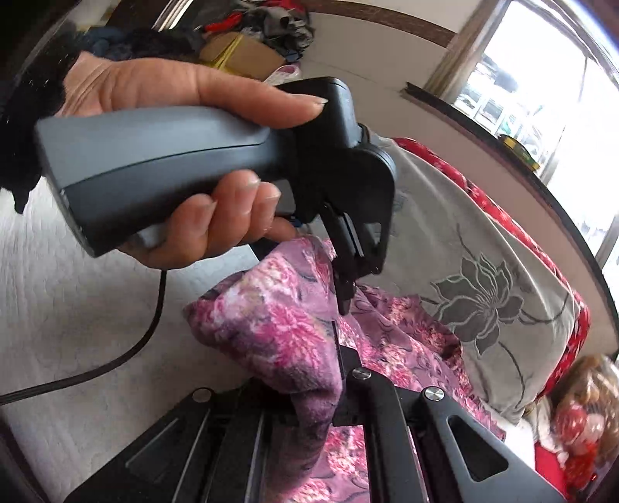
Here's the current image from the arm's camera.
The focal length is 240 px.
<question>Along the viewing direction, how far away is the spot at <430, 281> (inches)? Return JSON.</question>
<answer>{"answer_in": 12.8}</answer>
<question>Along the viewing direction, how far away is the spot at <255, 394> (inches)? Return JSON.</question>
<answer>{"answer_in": 2.7}</answer>
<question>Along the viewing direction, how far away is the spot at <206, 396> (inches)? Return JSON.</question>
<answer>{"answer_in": 2.5}</answer>
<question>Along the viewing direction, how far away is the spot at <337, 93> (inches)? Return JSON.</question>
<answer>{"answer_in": 3.2}</answer>
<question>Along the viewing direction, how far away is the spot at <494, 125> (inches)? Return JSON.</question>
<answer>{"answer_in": 23.6}</answer>
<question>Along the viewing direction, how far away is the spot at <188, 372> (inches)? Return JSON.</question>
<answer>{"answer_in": 5.4}</answer>
